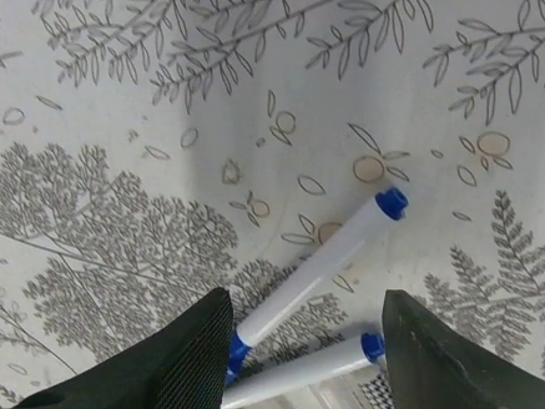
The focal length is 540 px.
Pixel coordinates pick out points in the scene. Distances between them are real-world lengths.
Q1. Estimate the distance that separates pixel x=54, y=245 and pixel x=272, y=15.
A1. ~11.2 cm

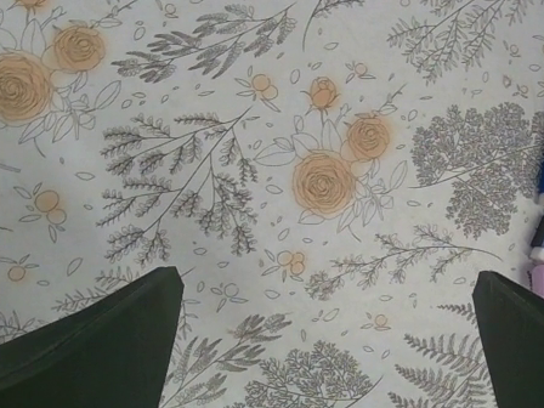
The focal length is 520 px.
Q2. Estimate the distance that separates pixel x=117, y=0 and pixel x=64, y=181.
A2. ~10.9 cm

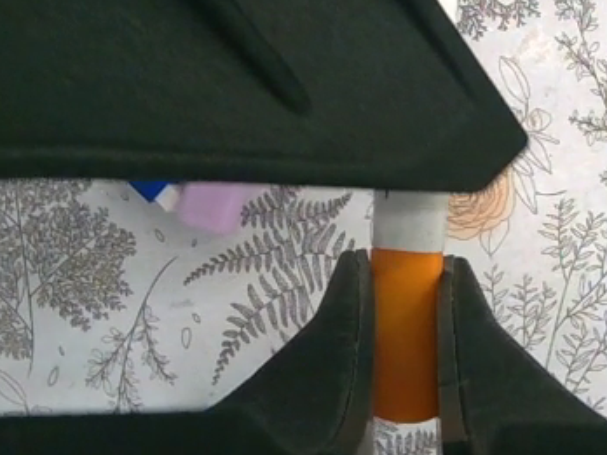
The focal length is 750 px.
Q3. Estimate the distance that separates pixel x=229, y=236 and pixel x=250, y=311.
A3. ~3.2 cm

